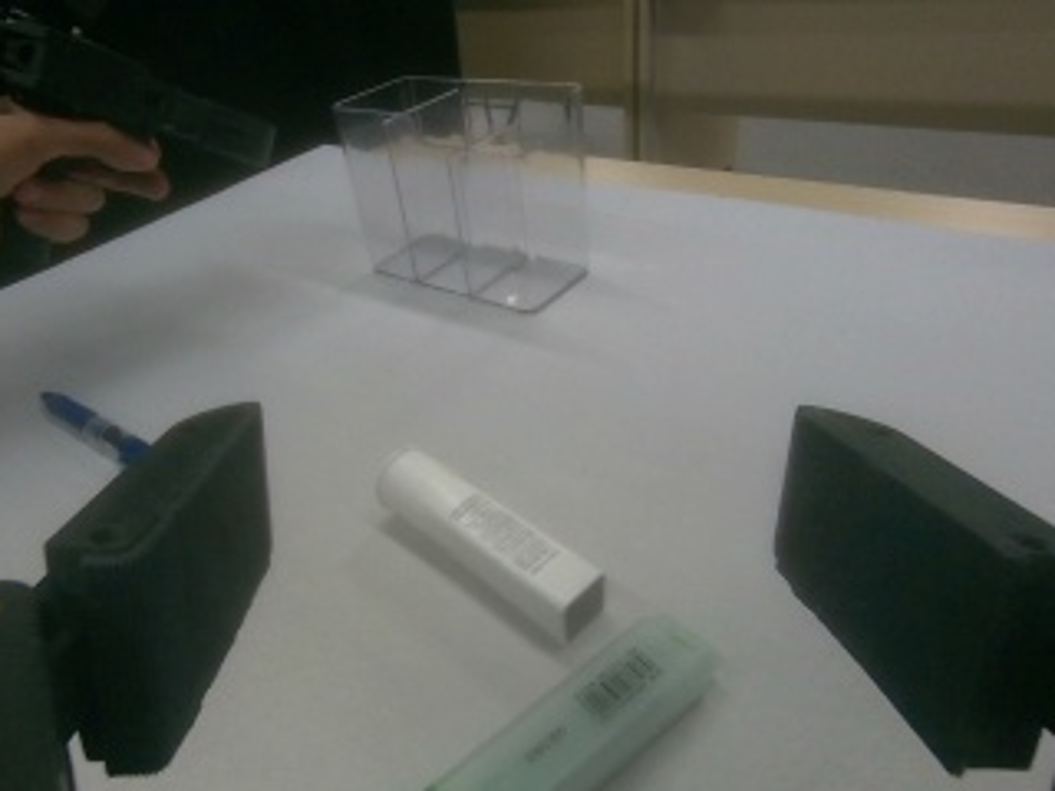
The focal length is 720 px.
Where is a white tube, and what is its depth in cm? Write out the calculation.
Position in the image: (489, 542)
Endpoints: (469, 568), (510, 512)
Size in pixels = √((510 − 469)² + (568 − 512)²) = 69 px
Physical size ≈ 2.2 cm
Depth = focal length × physical size / size in pixels = 720 × 2.2 / 69 = 23.0 cm
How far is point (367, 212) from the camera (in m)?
0.421
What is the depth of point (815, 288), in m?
0.360
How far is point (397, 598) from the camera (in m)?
0.241
